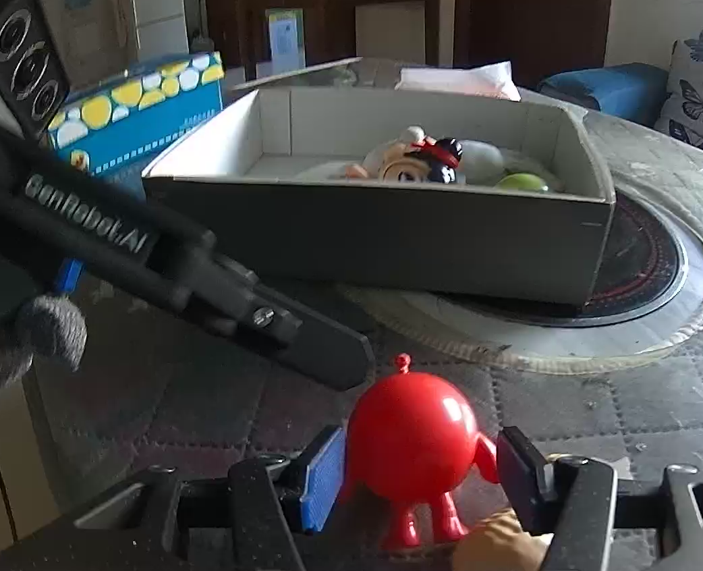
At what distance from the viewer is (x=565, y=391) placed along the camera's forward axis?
21.9cm

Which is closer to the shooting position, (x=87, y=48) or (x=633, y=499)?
(x=633, y=499)

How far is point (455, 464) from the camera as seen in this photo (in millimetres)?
133

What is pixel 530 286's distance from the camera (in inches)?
10.66

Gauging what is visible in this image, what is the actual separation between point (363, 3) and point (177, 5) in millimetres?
2252

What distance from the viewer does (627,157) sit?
1.481 ft

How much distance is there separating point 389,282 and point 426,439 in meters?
0.167

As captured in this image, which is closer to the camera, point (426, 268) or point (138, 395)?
point (138, 395)

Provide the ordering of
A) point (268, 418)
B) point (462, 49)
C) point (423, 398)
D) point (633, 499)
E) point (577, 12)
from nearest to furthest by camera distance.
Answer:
point (633, 499)
point (423, 398)
point (268, 418)
point (577, 12)
point (462, 49)

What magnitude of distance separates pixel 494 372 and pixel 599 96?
3.926ft

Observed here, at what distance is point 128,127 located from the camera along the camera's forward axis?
49.7 cm

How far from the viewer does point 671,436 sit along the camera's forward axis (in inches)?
7.34

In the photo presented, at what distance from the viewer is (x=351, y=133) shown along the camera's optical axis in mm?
431

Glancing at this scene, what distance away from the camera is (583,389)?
8.57 inches

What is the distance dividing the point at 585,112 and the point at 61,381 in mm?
637

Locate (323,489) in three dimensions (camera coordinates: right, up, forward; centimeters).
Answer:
(-0.7, -4.3, 10.0)

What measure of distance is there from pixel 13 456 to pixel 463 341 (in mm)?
254

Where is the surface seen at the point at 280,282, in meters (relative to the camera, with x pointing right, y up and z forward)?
(-0.044, 0.002, 0.309)

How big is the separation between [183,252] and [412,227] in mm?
160

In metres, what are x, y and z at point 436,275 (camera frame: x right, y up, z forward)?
(0.048, 0.006, 0.282)

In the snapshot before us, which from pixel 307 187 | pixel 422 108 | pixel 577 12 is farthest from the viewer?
pixel 577 12

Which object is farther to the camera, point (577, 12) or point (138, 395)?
point (577, 12)

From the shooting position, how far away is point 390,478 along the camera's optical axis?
135mm
